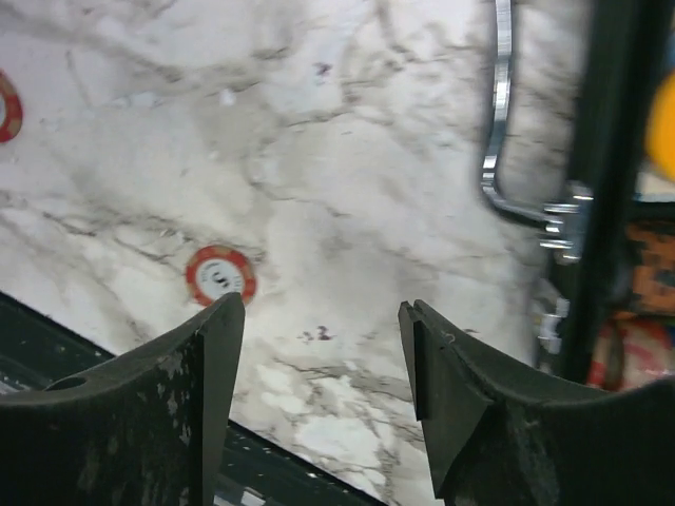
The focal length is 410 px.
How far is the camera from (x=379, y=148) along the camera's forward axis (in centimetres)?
19.3

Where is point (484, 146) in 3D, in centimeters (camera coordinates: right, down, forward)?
(6.5, -5.0, 18.6)

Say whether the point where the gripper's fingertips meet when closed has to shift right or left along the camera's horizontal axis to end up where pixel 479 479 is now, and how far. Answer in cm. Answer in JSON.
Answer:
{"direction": "right", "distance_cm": 3.1}

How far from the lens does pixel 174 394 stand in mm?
90

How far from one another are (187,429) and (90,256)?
178mm

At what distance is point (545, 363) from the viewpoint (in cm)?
19.7

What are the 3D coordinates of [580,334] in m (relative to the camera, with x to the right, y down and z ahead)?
(0.101, 0.033, 0.173)

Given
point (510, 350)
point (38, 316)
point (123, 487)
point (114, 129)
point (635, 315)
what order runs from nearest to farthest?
point (123, 487) < point (635, 315) < point (114, 129) < point (510, 350) < point (38, 316)

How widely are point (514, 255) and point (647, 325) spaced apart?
6.1 centimetres

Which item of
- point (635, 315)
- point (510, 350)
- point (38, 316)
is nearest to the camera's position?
point (635, 315)

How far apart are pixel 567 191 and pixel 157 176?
191mm

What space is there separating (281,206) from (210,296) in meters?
0.07

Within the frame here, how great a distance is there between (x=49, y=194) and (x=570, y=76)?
26.2 centimetres

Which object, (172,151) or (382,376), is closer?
(172,151)

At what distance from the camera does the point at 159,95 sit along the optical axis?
7.66 inches

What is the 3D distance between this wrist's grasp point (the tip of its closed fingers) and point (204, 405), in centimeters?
5.5

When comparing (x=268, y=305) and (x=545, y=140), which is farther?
(x=268, y=305)

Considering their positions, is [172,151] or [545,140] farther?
[172,151]

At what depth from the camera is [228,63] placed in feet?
0.61

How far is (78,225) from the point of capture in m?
0.23

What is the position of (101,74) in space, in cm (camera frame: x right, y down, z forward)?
(-11.3, -8.6, 19.4)

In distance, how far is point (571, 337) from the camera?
0.579 feet

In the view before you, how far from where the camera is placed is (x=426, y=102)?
18.3cm

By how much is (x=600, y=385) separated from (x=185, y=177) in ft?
0.71

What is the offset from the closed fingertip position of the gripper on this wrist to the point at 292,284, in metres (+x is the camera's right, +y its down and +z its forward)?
(-0.020, -0.004, 0.076)

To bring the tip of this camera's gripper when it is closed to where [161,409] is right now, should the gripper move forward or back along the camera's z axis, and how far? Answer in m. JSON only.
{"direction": "back", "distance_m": 0.065}

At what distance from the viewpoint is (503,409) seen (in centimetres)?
6.2
